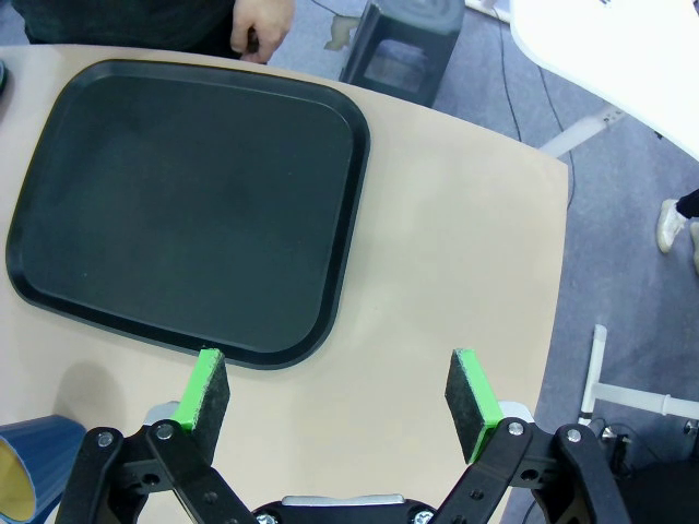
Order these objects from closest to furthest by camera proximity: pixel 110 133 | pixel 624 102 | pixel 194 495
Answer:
pixel 194 495 → pixel 110 133 → pixel 624 102

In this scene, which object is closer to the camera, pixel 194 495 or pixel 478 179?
pixel 194 495

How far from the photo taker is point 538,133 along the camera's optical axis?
138.4cm

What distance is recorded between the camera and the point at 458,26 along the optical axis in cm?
93.3

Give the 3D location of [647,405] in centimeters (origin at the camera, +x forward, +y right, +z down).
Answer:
(98.6, 98.2, 44.8)

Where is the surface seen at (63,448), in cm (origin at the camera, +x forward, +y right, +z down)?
(25.0, -24.7, 15.3)

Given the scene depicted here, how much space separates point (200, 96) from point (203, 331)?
0.228 meters

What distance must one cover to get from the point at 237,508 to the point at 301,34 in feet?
5.039

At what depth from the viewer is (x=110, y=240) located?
0.320 metres

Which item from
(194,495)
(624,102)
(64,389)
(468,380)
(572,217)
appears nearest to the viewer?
(194,495)

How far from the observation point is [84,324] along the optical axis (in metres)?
0.312

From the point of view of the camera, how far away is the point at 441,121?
38.6cm

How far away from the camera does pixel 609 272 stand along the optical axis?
1.350 meters

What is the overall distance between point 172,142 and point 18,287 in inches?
8.50

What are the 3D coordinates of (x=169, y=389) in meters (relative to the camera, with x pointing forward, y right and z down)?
(0.318, -0.163, 0.107)

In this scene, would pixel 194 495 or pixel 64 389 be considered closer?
pixel 194 495

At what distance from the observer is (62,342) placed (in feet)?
1.002

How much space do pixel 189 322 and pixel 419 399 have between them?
0.722 ft

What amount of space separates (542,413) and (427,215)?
48.00 inches

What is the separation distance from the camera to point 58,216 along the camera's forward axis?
314 millimetres

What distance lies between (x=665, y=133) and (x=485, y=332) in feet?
1.587

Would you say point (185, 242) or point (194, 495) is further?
point (185, 242)

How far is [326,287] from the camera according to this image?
344 millimetres
